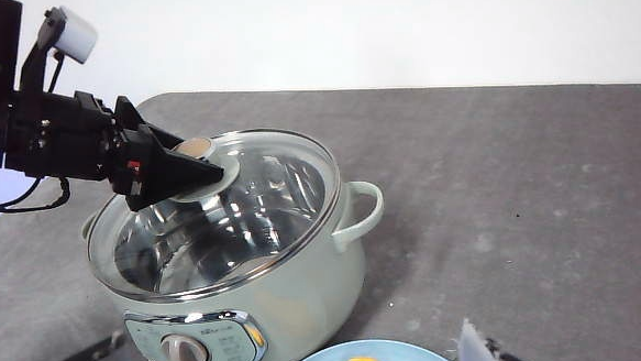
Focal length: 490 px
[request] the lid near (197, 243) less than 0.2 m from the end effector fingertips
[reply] No
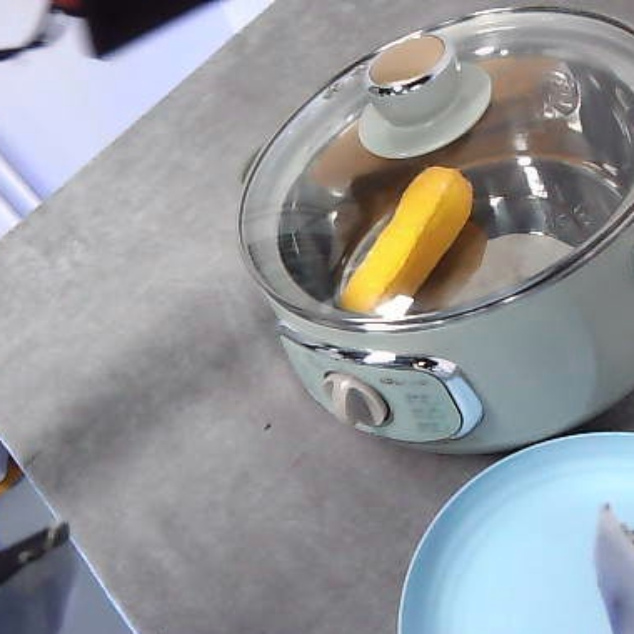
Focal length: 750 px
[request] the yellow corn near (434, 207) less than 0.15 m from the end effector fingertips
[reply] No
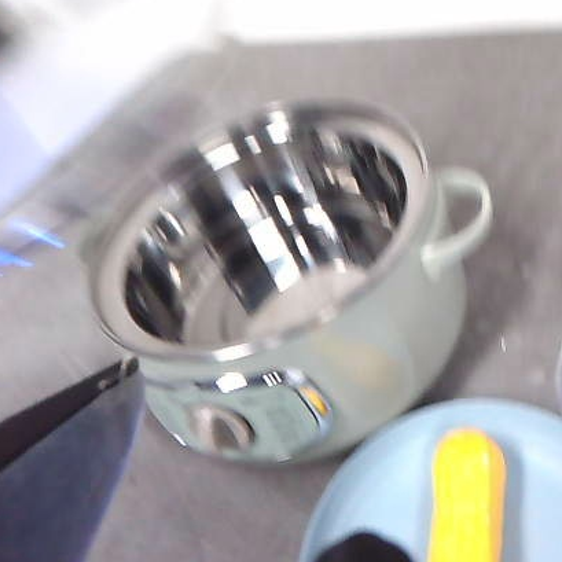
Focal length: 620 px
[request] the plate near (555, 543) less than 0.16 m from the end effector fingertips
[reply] No
